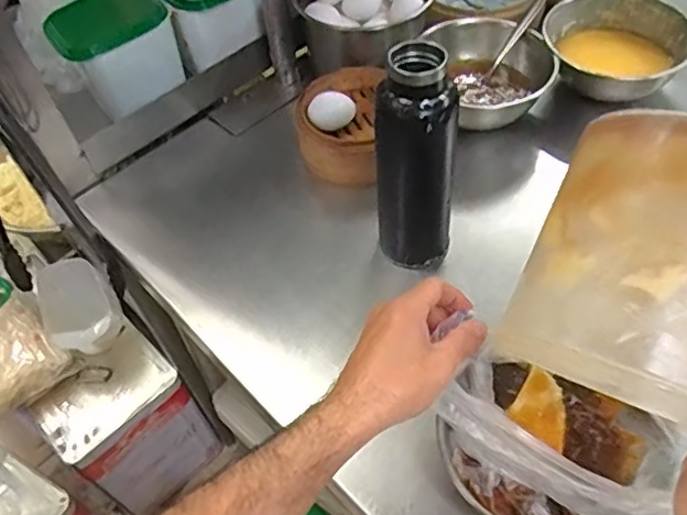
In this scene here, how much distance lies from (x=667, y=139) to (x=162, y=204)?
62.0 centimetres

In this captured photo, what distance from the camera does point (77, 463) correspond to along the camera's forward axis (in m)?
1.09

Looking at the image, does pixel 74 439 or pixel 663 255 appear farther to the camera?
pixel 74 439

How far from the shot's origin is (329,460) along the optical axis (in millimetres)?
389

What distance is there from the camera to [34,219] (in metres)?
1.29

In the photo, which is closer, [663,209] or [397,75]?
[663,209]

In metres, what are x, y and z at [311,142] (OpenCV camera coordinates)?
(-0.036, -0.127, 0.709)

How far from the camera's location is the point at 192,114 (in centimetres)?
80.8

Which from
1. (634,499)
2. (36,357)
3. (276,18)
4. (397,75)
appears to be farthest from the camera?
(36,357)

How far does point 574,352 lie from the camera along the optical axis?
0.33 meters

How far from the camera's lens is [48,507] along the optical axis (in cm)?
103.8

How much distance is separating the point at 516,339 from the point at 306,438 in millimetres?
139

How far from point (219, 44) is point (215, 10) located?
0.148 feet

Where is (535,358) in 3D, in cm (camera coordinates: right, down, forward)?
(10.2, 5.4, 34.3)

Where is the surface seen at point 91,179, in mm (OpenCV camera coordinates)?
(-297, -92, 759)

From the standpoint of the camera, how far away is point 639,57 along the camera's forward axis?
810 mm

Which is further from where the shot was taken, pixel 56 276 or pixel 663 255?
pixel 56 276

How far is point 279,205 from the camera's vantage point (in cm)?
86.5

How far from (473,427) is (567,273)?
143 millimetres

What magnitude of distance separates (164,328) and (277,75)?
436mm

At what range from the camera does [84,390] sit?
116.6 cm

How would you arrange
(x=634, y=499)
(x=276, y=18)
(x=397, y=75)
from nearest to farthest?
1. (x=634, y=499)
2. (x=397, y=75)
3. (x=276, y=18)

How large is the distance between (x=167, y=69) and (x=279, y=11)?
163mm
